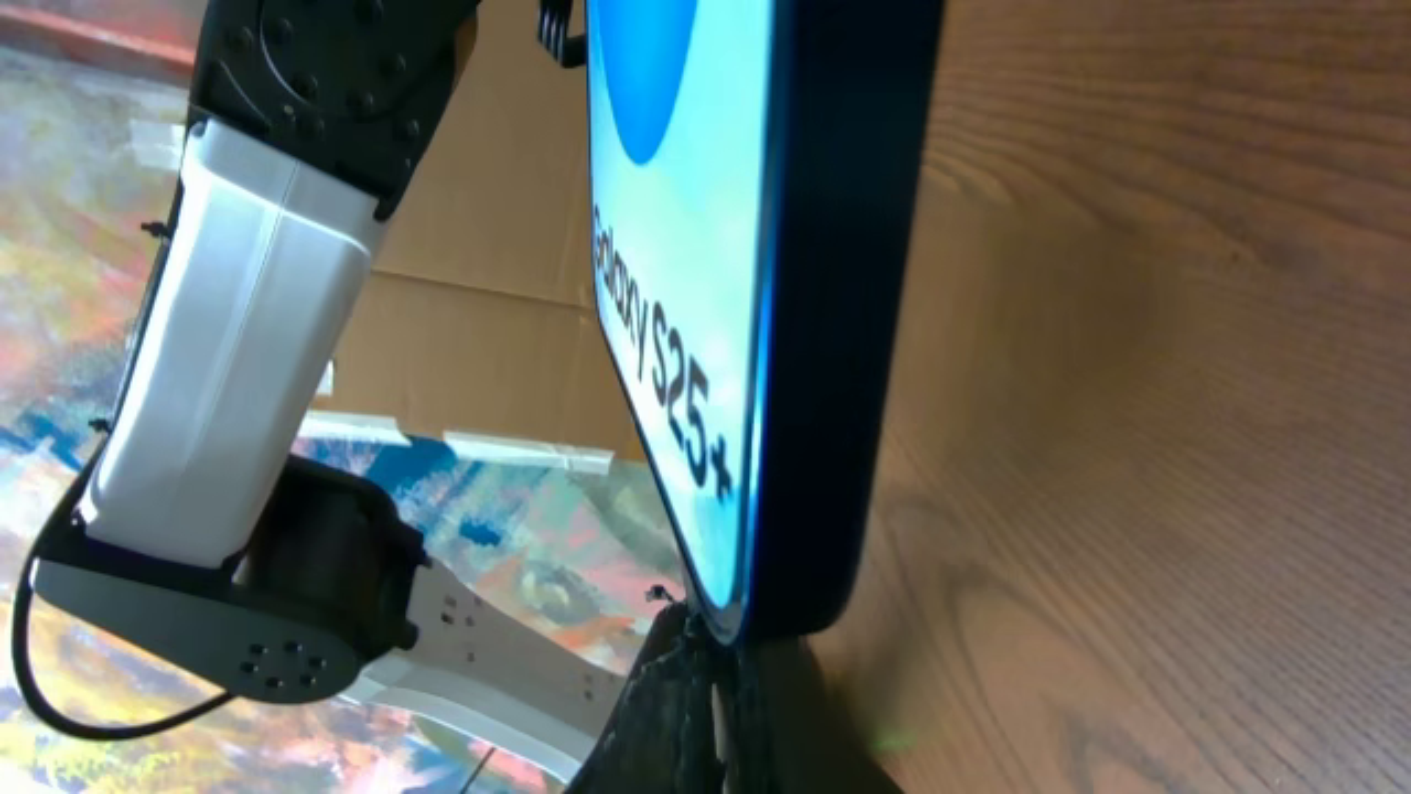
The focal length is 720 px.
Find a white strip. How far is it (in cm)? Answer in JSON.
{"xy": [477, 448], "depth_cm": 99.2}
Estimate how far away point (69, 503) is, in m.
0.258
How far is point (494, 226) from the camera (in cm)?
87.6
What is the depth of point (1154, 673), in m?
0.292
